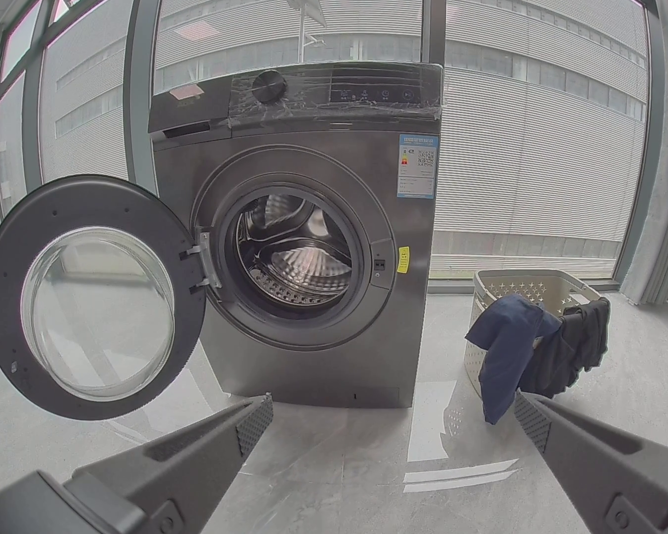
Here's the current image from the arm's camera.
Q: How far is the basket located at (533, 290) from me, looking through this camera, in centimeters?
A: 71.4 cm
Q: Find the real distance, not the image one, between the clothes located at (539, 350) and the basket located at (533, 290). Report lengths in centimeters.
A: 29.5 cm
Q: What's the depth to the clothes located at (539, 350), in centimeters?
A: 50.8 cm
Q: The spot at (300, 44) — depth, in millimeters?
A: 963 mm
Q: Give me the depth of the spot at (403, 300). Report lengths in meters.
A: 0.519 m
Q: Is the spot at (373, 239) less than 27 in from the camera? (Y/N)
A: Y
